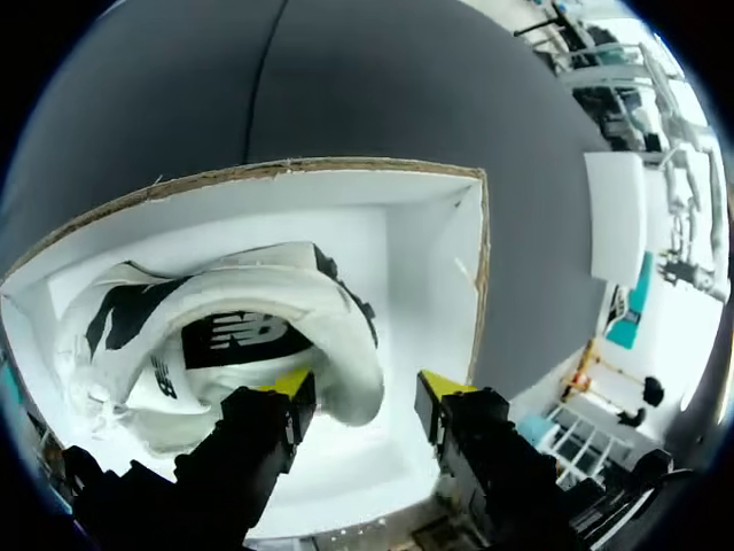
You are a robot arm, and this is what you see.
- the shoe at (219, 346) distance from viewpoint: 0.12 m
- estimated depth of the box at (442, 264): 0.13 m
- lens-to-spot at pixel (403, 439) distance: 0.22 m
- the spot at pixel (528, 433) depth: 1.95 m
